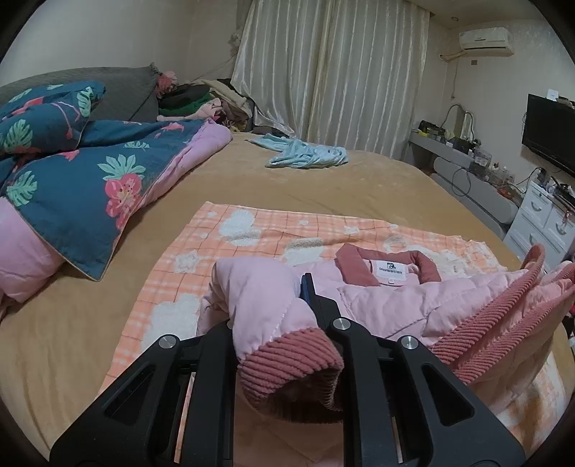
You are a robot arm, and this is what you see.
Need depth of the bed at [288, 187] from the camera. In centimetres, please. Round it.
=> approx. 76 centimetres
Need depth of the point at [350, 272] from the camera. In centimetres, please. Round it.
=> approx. 38 centimetres
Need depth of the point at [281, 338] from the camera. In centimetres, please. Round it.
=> approx. 7 centimetres
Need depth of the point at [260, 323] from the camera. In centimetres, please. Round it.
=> approx. 7 centimetres
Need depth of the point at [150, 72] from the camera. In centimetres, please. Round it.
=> approx. 122 centimetres
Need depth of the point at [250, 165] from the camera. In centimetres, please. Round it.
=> approx. 91 centimetres
